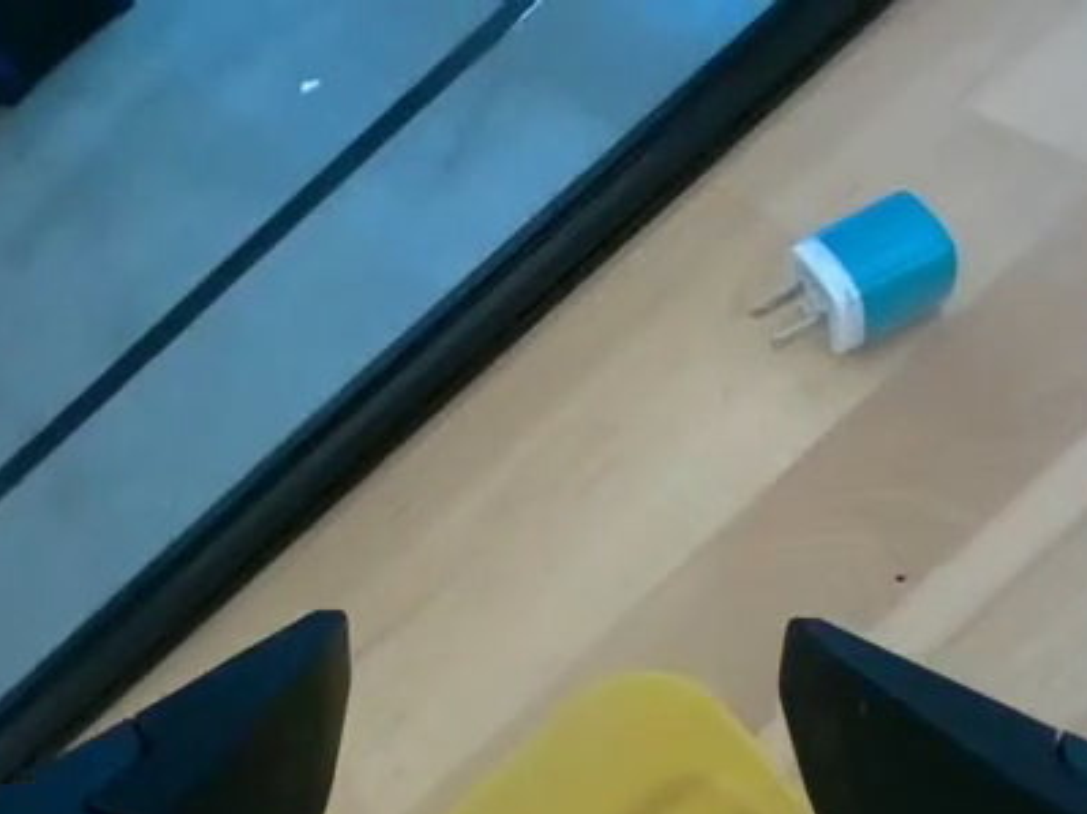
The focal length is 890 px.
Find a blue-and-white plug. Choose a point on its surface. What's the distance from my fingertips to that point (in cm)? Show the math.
Where the fingertips would meet: at (560, 653), depth ≈ 11.0 cm
Blue-and-white plug: at (870, 265), depth ≈ 23.3 cm
Ahead = object depth - fingertip depth = 23.3 - 11.0 = 12.3 cm
Right of the fingertips ≈ 9.4 cm
Down from the fingertips ≈ -8.1 cm
Distance = √(ahead² + right² + down²) = √(12.3² + 9.4² + (-8.1)²) = 17.5 cm
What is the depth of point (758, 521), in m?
0.25
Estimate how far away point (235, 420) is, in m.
1.48
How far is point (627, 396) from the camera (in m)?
0.28
